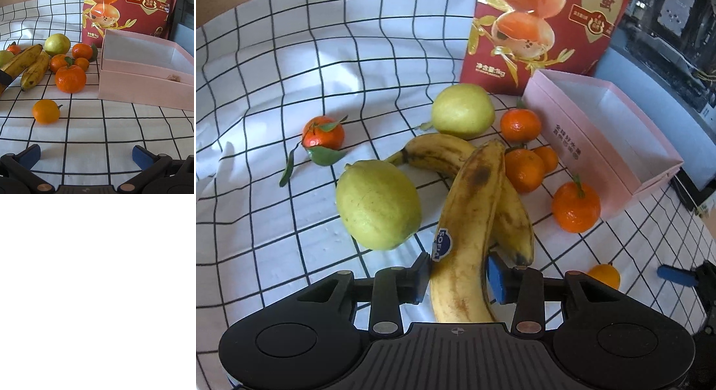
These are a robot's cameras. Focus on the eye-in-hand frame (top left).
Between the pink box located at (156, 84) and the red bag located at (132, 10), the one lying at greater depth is the red bag.
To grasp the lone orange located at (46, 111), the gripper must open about 0.036 metres.
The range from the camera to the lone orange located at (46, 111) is 0.162 metres.
